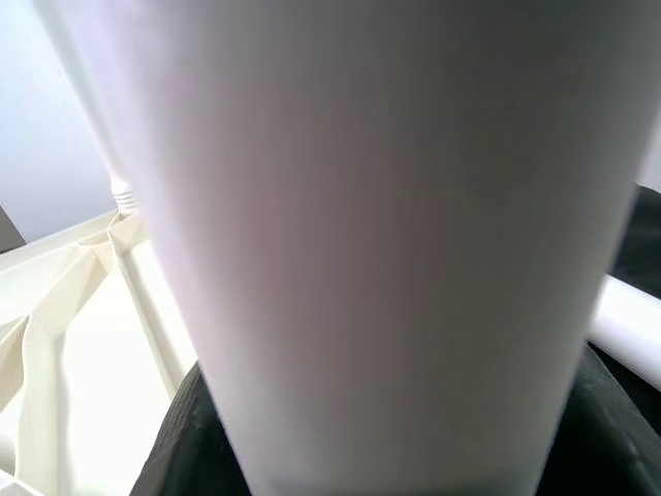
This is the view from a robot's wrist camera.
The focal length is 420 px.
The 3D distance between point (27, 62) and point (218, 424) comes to 509 mm.
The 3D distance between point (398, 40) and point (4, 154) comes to 571 mm.
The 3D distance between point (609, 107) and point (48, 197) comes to 575 mm.
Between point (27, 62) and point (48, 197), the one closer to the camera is point (27, 62).
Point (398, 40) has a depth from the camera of 37 mm.
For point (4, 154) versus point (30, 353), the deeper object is point (4, 154).
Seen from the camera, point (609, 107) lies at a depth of 42 mm.
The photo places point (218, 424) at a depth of 64 mm.
